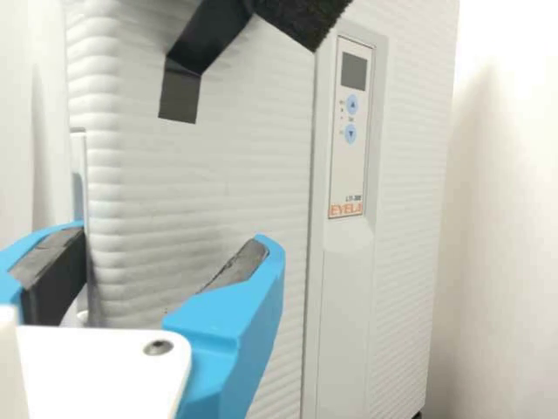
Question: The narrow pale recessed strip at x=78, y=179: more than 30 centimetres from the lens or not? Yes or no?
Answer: no

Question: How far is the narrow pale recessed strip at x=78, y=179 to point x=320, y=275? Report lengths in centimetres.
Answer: They're about 9.0 centimetres apart.

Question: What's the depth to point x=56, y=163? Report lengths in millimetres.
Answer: Roughly 120 millimetres.

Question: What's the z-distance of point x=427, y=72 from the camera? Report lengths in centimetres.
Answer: It's 17.2 centimetres away.

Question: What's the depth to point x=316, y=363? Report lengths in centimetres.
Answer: I'd say 15.3 centimetres.

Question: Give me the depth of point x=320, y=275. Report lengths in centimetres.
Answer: About 14.9 centimetres.

